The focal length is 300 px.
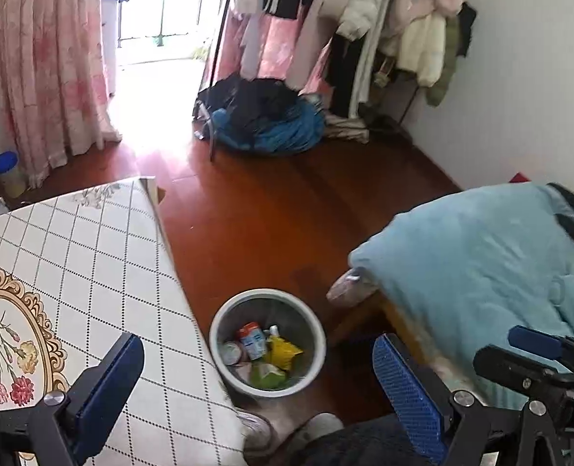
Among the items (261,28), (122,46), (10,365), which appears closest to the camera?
(10,365)

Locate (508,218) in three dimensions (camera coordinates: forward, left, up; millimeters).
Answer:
(661, -614, 51)

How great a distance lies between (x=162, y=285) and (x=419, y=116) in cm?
202.9

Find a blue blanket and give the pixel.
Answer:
(492,271)

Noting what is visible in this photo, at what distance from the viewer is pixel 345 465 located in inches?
12.70

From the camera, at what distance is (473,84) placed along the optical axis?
142.8cm

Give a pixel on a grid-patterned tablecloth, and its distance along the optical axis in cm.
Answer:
[98, 271], 40.8 cm

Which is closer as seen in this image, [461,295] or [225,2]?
[461,295]

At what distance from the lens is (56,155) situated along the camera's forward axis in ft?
3.41

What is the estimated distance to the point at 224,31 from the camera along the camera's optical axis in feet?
3.54

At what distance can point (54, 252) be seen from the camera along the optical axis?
39.9 cm

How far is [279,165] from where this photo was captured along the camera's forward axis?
4.719 ft

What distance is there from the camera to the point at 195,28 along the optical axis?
7.395ft

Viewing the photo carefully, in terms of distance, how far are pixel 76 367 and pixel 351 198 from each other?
1.32 metres

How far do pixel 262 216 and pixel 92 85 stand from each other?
3.114ft

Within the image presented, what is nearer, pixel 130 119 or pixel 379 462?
pixel 379 462

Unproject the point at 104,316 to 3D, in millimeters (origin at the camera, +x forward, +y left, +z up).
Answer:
(366, 264, -120)

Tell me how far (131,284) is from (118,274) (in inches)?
1.18

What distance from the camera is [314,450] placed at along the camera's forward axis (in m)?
0.43
